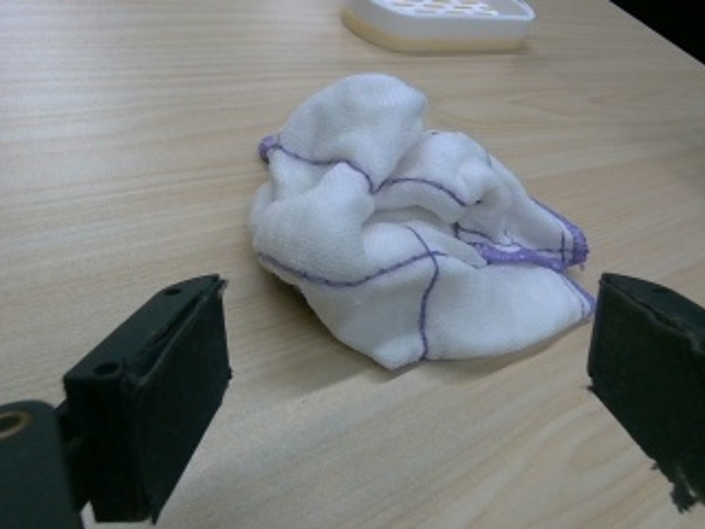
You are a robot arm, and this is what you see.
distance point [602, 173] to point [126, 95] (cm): 26.8
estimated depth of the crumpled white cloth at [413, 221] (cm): 16.3
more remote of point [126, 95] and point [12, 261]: point [126, 95]
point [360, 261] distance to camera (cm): 13.8
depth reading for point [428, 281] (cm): 15.2
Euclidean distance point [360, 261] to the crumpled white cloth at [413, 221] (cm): 3.4
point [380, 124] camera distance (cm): 15.5
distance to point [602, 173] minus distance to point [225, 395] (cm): 15.0
